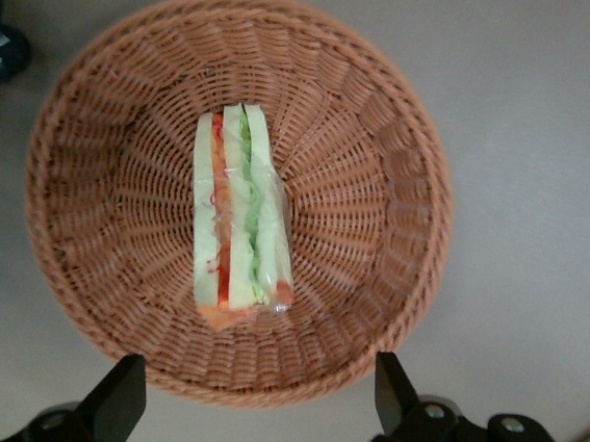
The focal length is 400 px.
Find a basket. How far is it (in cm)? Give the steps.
Location: (398, 257)
Opposite edges: (95, 344), (382, 56)
Size in the image = √((382 − 95)² + (344 − 56)²) = 407 px
Physical size ≈ 28.2 cm
Distance from the camera = focal length × physical size / size in the image = 400 × 28.2 / 407 = 27.7 cm
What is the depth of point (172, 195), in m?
0.314
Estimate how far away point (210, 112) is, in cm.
29.7
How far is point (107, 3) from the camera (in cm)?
29.6
